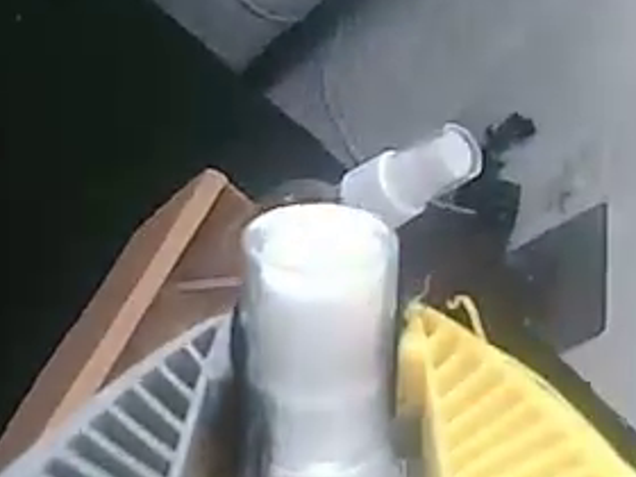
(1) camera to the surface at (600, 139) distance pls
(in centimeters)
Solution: The depth is 173.4 cm.
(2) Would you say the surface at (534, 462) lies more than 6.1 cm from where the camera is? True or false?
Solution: True.
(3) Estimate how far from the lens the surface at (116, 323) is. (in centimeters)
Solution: 33.0 cm, roughly.
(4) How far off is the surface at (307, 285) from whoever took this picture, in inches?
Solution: Its depth is about 4.8 in.
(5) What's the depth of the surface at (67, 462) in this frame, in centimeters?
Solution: It's roughly 10.5 cm from the lens.
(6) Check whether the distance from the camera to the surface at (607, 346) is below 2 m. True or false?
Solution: True.
